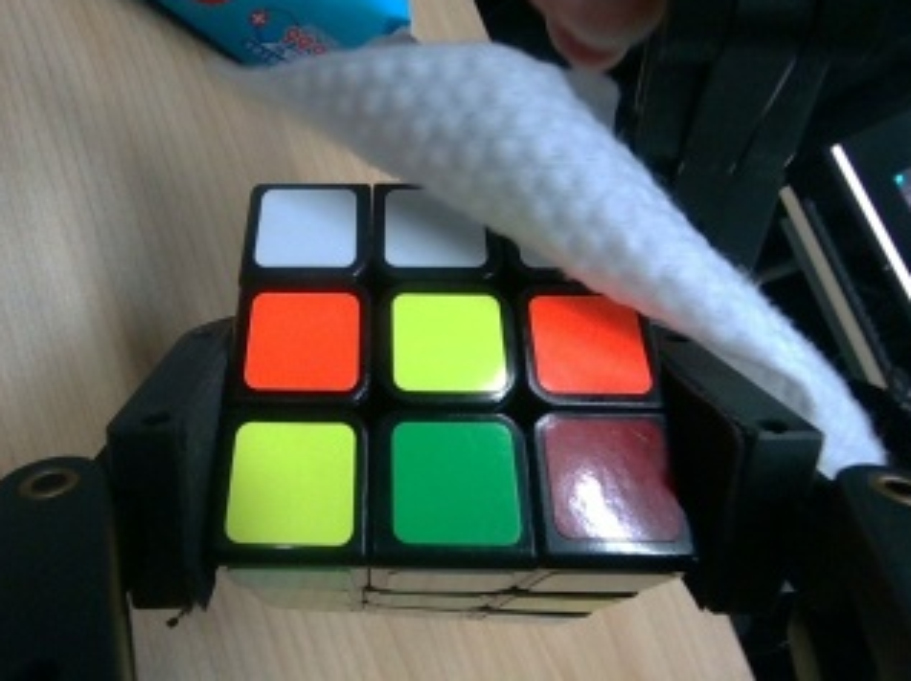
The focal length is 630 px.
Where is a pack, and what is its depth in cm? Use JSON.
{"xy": [291, 21], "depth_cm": 23.2}
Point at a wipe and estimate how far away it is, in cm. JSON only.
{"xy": [561, 165], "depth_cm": 9.2}
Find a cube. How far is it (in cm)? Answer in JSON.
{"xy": [449, 380], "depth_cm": 8.6}
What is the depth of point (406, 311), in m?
0.091
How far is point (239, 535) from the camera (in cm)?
7.6
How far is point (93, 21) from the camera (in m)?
0.202
